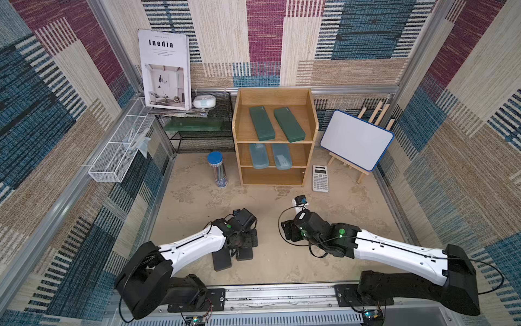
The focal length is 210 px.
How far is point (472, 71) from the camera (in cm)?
64.1
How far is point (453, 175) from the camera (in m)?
0.718
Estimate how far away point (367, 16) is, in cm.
75.3
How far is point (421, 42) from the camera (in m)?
0.810
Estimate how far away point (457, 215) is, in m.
0.707
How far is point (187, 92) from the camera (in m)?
0.828
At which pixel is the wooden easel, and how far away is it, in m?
(389, 123), 0.909 m
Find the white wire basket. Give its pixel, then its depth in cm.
(111, 164), 71.8 cm
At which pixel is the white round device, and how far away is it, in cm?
(203, 101), 87.6 cm
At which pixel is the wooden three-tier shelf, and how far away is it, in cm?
(277, 129), 86.9 cm
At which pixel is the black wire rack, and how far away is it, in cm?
(181, 141), 118.6 cm
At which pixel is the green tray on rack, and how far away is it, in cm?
(175, 123), 101.2 cm
